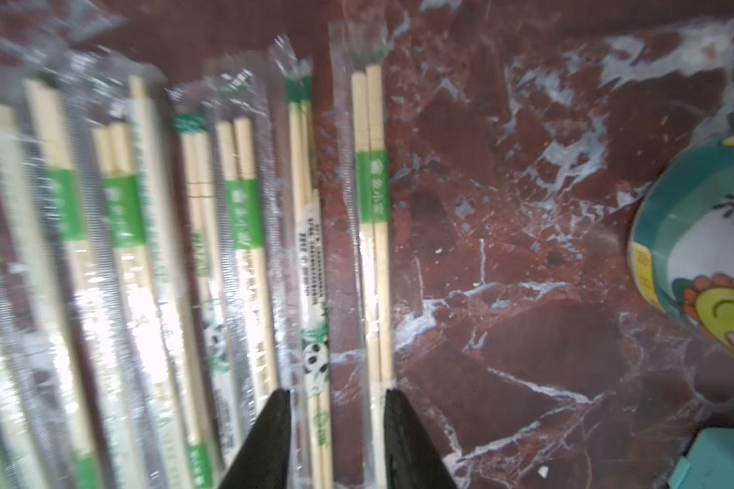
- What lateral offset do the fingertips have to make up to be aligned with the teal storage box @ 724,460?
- 0.183 metres to the right.
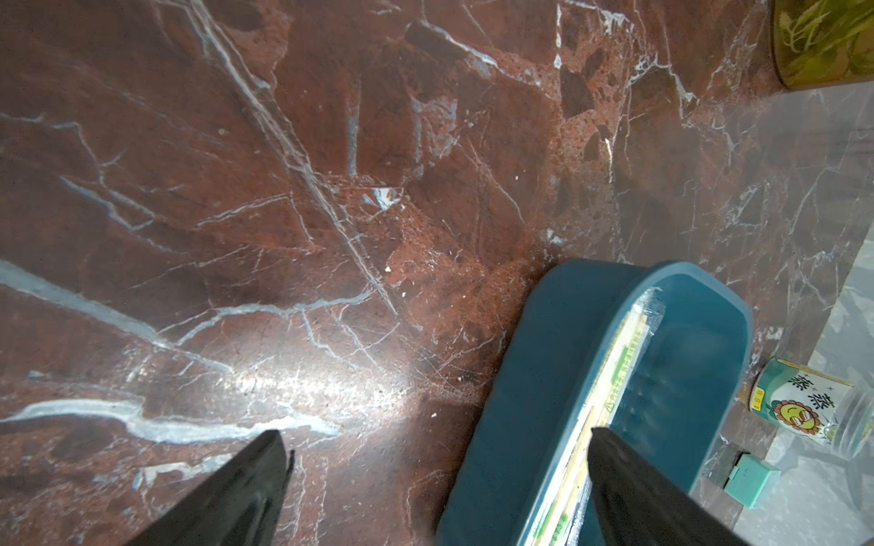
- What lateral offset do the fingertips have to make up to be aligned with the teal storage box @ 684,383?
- 0.187 metres to the right.
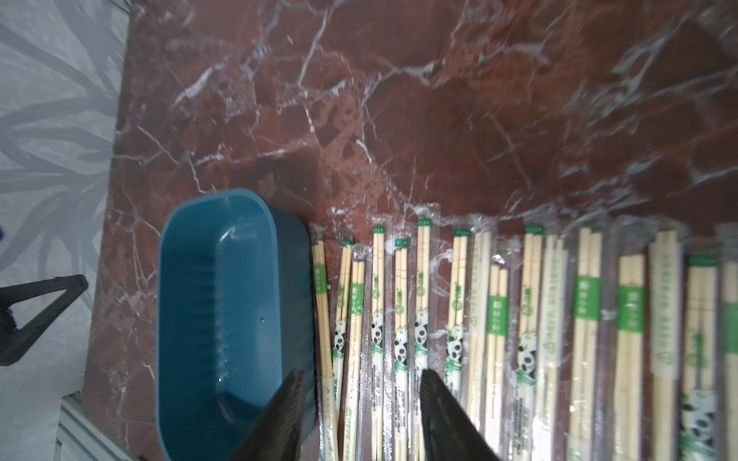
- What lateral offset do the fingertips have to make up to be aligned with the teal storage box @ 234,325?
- 0.152 metres to the left.
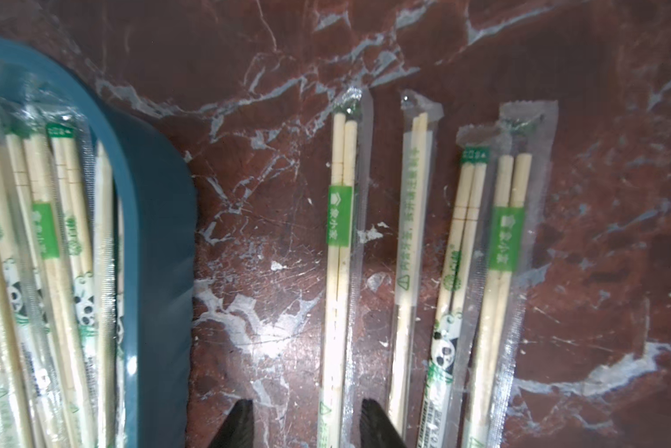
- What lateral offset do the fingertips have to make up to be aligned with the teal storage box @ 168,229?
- 0.054 metres to the left.
